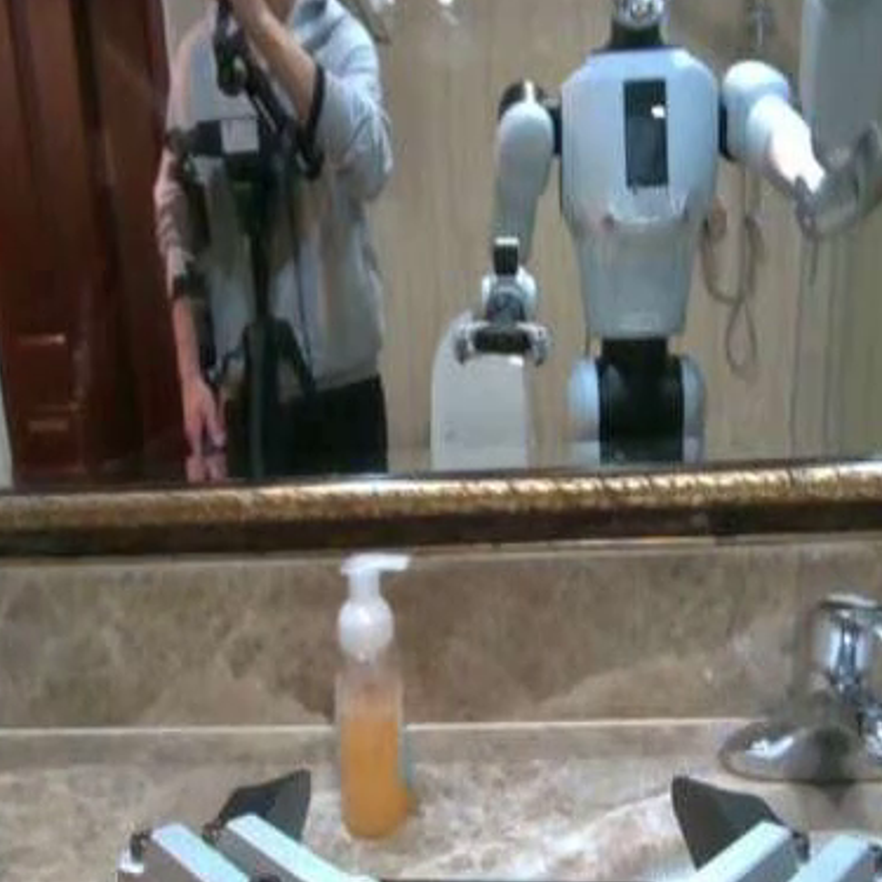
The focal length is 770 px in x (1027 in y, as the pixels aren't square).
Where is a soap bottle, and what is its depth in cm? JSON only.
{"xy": [368, 685], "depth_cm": 49.7}
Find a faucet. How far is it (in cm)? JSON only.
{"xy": [833, 735], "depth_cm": 51.2}
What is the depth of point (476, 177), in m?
2.523
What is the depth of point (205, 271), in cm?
138.9
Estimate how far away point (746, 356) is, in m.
2.507
